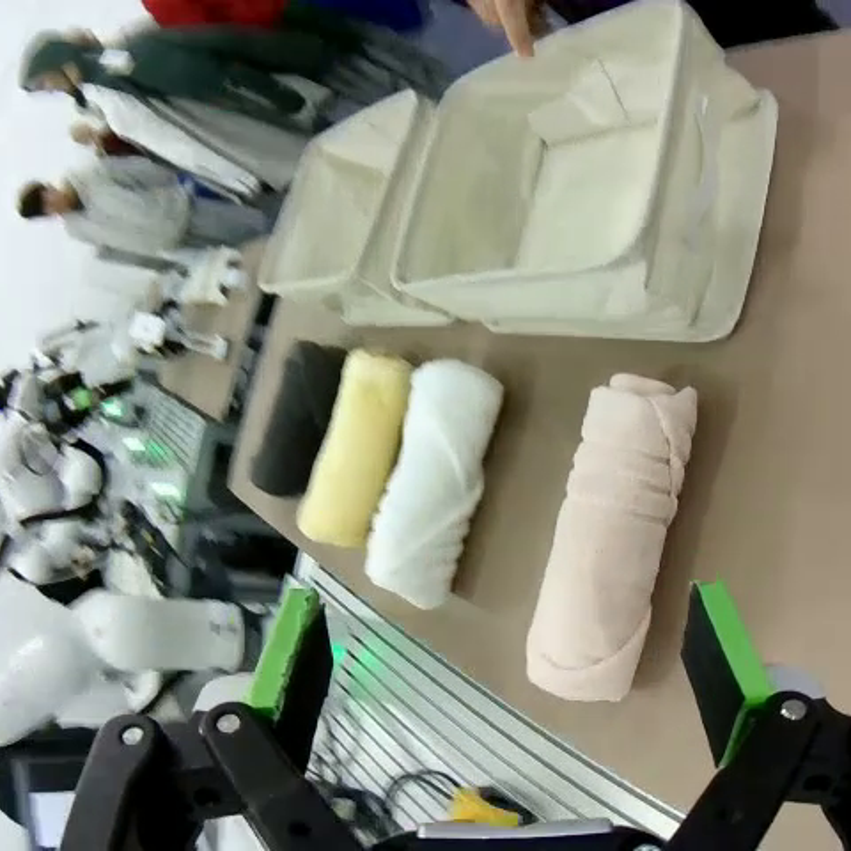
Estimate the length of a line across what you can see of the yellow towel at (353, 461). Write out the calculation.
True size ≈ 20.8 cm
Endpoints: (328, 543), (387, 355)
Size in pixels = √((387 − 328)² + (543 − 355)²) = 197 px
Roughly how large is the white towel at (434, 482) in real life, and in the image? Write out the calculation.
True size ≈ 20.4 cm
Endpoints: (404, 595), (466, 364)
Size in pixels = √((466 − 404)² + (595 − 364)²) = 239 px
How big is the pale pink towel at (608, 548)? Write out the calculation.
True size ≈ 21.2 cm
Endpoints: (571, 699), (651, 379)
Size in pixels = √((651 − 571)² + (699 − 379)²) = 330 px
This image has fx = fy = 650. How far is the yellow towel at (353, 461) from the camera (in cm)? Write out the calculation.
Depth = focal length × true size ÷ size in pixels = 650 × 20.8 ÷ 197 = 68.6 cm
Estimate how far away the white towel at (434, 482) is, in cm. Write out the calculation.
Depth = focal length × true size ÷ size in pixels = 650 × 20.4 ÷ 239 = 55.5 cm
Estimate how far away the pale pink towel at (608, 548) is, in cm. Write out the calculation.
Depth = focal length × true size ÷ size in pixels = 650 × 21.2 ÷ 330 = 41.8 cm
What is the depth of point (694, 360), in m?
0.452
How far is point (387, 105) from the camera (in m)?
0.647
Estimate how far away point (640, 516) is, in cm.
39.8
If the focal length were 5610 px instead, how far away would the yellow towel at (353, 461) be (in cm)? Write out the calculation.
Depth = focal length × true size ÷ size in pixels = 5610 × 20.8 ÷ 197 = 592.3 cm
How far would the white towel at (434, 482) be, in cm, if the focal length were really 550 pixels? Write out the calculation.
Depth = focal length × true size ÷ size in pixels = 550 × 20.4 ÷ 239 = 46.9 cm
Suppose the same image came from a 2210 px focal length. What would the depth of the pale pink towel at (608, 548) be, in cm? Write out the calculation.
Depth = focal length × true size ÷ size in pixels = 2210 × 21.2 ÷ 330 = 142.0 cm
